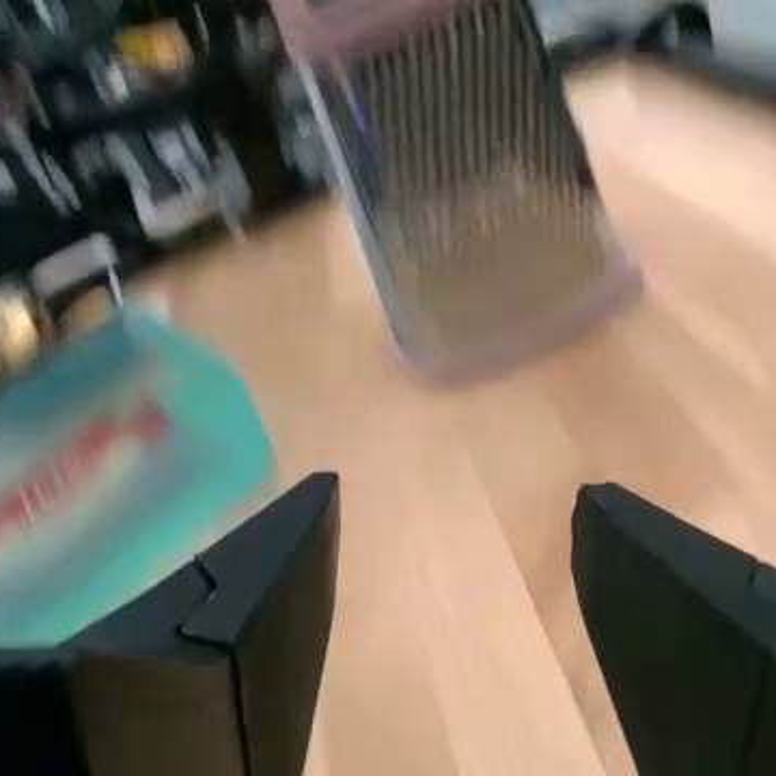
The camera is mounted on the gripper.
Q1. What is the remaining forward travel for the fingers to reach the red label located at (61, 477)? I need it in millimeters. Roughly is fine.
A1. Counting only the direction the gripper points, the red label located at (61, 477) is ahead of the jaw tips by 330 millimetres.

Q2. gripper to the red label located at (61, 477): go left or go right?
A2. For alignment with the red label located at (61, 477), the direction of travel is left.

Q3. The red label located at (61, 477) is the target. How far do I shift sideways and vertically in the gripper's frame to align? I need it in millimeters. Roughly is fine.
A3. To center the red label located at (61, 477) on the tool axis, the gripper moves 239 millimetres to the left and 172 millimetres down.

